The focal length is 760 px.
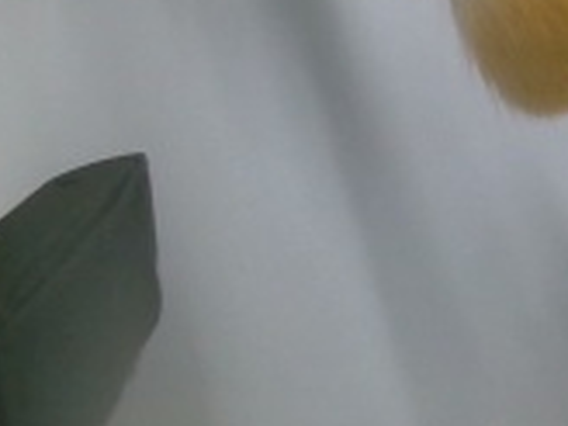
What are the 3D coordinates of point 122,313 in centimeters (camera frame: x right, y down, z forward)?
(-1.7, 1.1, 8.7)

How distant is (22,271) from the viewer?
7.2 cm

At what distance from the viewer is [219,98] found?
0.628 ft

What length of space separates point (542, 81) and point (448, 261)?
3.70 inches

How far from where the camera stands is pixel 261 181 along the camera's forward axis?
0.604 feet

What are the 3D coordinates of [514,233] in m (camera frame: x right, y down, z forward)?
(0.053, 0.005, 0.167)

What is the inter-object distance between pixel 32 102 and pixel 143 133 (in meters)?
0.031

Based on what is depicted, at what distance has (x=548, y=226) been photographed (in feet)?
0.544

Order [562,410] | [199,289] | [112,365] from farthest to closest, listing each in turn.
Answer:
[199,289] → [562,410] → [112,365]

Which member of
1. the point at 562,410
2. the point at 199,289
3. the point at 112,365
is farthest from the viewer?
the point at 199,289

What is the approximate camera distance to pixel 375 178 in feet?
0.583

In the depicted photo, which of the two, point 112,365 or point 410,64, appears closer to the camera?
point 112,365

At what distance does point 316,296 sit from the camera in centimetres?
17.5

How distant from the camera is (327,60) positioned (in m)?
0.187

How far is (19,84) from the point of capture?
0.668 feet

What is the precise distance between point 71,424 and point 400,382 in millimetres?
100

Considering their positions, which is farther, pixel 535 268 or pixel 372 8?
pixel 372 8

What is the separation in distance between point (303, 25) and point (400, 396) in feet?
0.306

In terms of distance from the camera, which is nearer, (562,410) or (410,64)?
(562,410)

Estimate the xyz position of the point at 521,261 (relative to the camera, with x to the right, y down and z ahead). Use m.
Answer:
(0.054, 0.011, 0.166)

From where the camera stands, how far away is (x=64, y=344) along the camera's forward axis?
0.252ft

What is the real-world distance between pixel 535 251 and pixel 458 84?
44 millimetres
